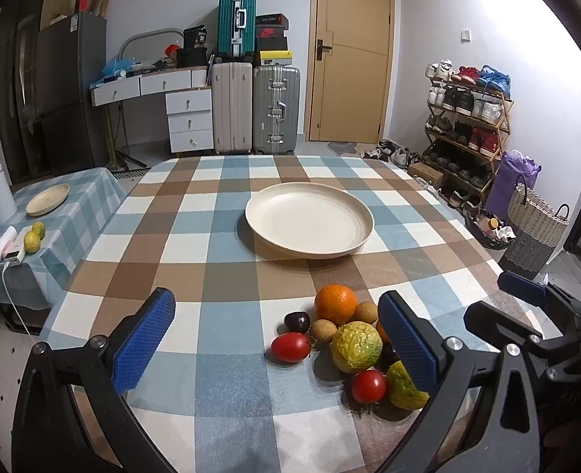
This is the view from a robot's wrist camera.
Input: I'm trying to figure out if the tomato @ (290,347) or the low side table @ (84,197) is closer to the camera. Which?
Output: The tomato, it seems.
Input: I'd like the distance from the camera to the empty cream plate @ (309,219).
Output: 45.6 cm, roughly.
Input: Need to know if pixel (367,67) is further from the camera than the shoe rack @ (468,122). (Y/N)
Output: Y
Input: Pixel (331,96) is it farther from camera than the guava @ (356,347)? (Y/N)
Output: Y
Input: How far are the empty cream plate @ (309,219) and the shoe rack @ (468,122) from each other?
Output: Just about 193.8 cm.
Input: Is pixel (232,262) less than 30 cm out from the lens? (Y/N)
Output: N
